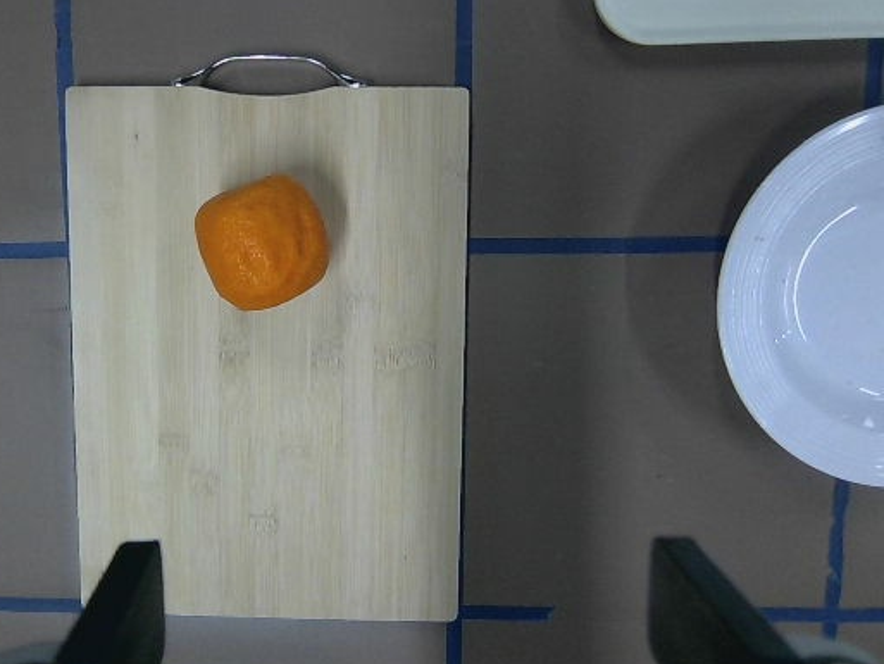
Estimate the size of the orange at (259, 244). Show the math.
Actual span ≈ 6.8 cm
Edge pixels: (206, 264), (323, 222)
Span in the image = √((323 - 206)² + (264 - 222)²) = 124 px
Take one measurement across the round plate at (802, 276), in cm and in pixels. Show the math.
Actual span ≈ 18.0 cm
Edge pixels: (800, 147), (800, 457)
Span in the image = 457 - 147 = 310 px
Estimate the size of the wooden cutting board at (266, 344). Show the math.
Actual span ≈ 32.4 cm
Edge pixels: (265, 614), (268, 96)
Span in the image = √((268 - 265)² + (614 - 96)²) = 518 px
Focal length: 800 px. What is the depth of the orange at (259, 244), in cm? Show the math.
Distance = focal length × actual span / span in the image = 800 × 6.8 / 124 = 43.9 cm
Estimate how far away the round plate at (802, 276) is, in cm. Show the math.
Distance = focal length × actual span / span in the image = 800 × 18.0 / 310 = 46.5 cm
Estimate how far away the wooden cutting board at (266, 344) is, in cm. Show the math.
Distance = focal length × actual span / span in the image = 800 × 32.4 / 518 = 50.0 cm
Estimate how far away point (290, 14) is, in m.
0.472
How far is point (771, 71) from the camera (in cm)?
46.1
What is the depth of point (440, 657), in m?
0.517
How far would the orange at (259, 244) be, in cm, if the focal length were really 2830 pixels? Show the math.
Distance = focal length × actual span / span in the image = 2830 × 6.8 / 124 = 155.2 cm
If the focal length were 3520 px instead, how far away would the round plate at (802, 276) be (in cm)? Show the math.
Distance = focal length × actual span / span in the image = 3520 × 18.0 / 310 = 204.4 cm
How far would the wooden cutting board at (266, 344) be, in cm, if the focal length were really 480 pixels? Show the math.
Distance = focal length × actual span / span in the image = 480 × 32.4 / 518 = 30.0 cm
